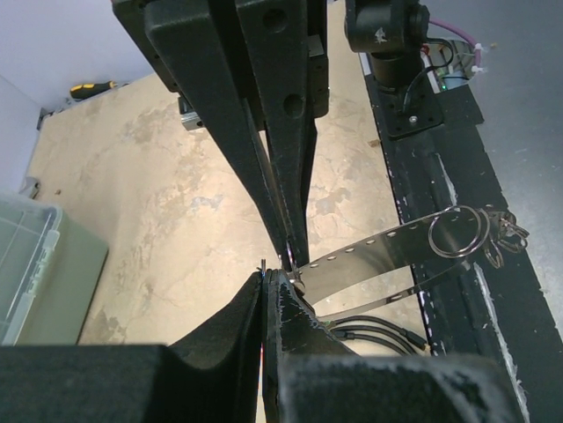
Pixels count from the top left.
- Which has the larger distance to the camera, pixel x=34, y=162 or pixel x=501, y=338?
- Of pixel x=34, y=162 and pixel x=501, y=338, the one farther from the camera is pixel x=34, y=162.
- Find the depth of pixel x=473, y=194. Give it in cm.
- Pixel x=473, y=194 appears at a camera distance of 41.4 centimeters.
- Pixel x=470, y=284 or pixel x=89, y=245: which one is nearer the camera?
- For pixel x=470, y=284 versus pixel x=89, y=245, closer to the camera is pixel x=470, y=284.
- How far from the camera would you say pixel x=433, y=92 is in cm?
- Pixel x=433, y=92 is at a depth of 49.1 centimeters.
- Estimate the distance between the camera and pixel x=77, y=287. Give it in cm.
- Along the camera's viewing axis, pixel x=77, y=287 is 53.6 centimeters out.
- Kindly provide the distance between pixel x=77, y=287 and pixel x=501, y=338. Give it in cm.
- A straight line from pixel x=77, y=287 to pixel x=501, y=338 would be 53.0 centimeters long.
- Straight-line distance, pixel x=470, y=284 to pixel x=89, y=245 in cm?
- The distance of pixel x=470, y=284 from pixel x=89, y=245 is about 51.0 centimeters.
